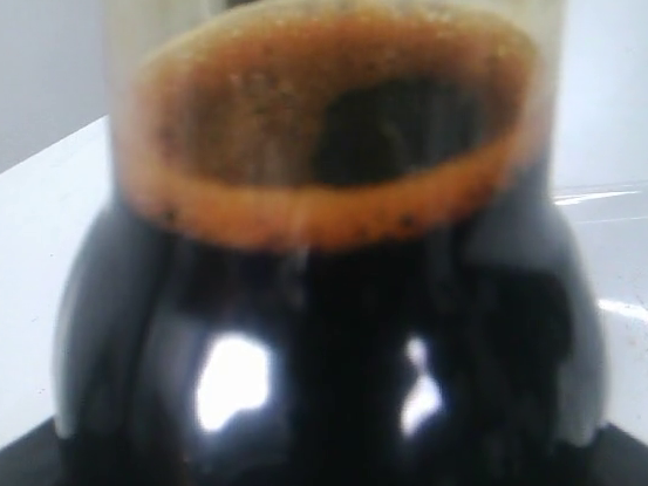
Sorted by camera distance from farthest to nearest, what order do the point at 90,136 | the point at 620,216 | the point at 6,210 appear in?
the point at 90,136 > the point at 6,210 > the point at 620,216

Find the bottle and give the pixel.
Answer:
[334, 349]

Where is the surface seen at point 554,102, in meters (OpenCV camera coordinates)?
(0.162, -0.099, 0.404)

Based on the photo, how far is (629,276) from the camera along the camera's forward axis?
0.929 ft

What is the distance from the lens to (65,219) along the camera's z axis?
1.195ft

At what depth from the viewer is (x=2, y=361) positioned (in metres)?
0.285

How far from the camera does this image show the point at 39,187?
0.394 metres

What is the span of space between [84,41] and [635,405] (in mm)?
423

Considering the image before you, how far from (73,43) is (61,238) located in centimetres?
16.7

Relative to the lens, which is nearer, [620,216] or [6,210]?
[620,216]

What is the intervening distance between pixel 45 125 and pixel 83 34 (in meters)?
0.075

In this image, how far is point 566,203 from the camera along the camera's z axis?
13.03 inches

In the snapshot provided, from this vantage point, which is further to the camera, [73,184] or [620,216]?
[73,184]

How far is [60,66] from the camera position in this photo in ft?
1.396

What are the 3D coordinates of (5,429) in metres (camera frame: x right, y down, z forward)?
(-0.139, 0.081, 0.257)

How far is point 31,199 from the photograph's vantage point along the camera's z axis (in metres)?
0.384

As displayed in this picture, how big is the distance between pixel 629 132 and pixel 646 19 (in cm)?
18.6

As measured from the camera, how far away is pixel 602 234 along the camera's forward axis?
30.9 centimetres
